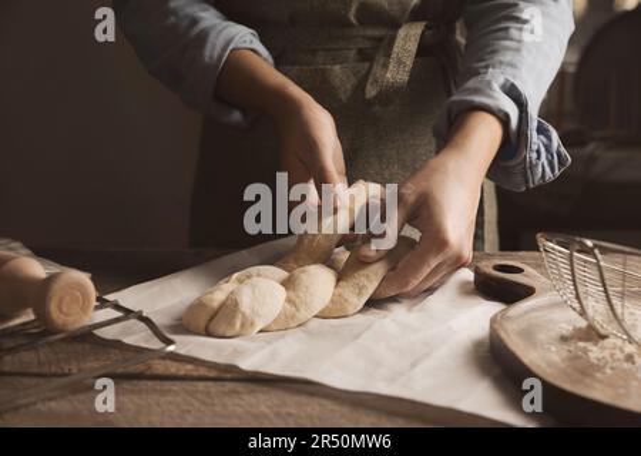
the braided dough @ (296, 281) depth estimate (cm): 100.1
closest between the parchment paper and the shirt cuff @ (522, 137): parchment paper
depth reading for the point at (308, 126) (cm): 113.4
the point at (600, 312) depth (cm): 94.5
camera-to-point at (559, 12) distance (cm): 121.7
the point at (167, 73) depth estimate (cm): 128.5
